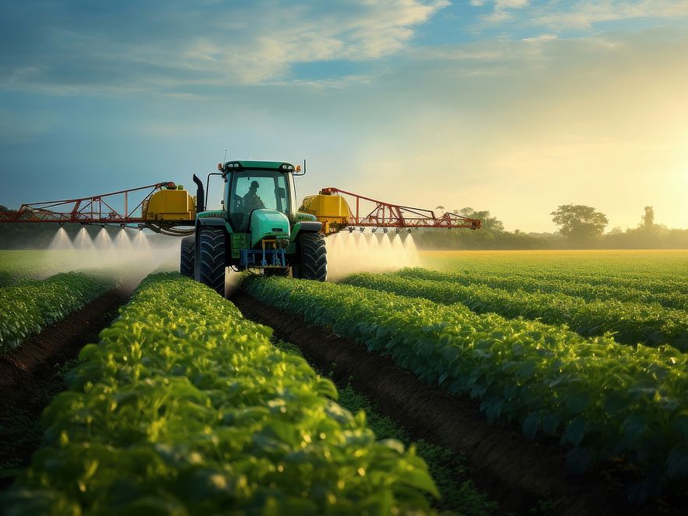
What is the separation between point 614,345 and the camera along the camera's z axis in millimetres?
6953

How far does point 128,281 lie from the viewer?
32.6 metres

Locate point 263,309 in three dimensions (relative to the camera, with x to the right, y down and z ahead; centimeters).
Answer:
(-209, 133, 1714)

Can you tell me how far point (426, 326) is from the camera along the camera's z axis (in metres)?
8.38

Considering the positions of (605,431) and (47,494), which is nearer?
(47,494)

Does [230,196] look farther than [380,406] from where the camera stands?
Yes

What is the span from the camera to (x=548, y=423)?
5.71 metres

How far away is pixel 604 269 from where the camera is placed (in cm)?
3384

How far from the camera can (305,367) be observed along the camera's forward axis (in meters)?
5.09

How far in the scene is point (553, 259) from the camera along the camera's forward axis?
175 feet

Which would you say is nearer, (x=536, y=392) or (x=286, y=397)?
(x=286, y=397)

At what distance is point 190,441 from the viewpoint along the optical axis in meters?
3.06

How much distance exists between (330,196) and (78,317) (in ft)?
37.8

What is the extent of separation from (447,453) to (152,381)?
358 cm

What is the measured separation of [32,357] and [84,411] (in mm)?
8459

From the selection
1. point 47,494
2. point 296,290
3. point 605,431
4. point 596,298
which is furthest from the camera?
point 596,298

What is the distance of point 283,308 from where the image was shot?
15.3 metres

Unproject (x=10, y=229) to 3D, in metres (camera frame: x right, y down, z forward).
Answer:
(-40.35, -3.46, 80.32)

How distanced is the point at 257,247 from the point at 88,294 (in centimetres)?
505

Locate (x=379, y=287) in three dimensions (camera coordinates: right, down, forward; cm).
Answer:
(126, 104, 2336)

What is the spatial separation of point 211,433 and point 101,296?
20.5 metres

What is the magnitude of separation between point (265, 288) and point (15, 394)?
29.3 ft

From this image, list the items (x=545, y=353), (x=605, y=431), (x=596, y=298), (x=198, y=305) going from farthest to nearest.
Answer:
(x=596, y=298) > (x=198, y=305) > (x=545, y=353) > (x=605, y=431)
